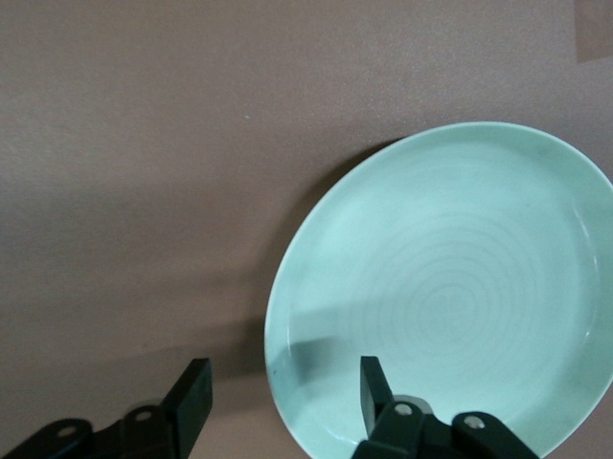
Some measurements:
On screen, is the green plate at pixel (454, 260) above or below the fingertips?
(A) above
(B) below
A
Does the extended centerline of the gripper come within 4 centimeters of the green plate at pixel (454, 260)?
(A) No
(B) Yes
A
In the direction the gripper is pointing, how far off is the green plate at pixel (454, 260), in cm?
1.9 centimeters
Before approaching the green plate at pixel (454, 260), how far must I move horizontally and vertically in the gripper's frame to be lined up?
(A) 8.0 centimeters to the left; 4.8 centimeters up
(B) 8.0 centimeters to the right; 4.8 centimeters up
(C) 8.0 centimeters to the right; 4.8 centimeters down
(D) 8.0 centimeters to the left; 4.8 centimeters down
B
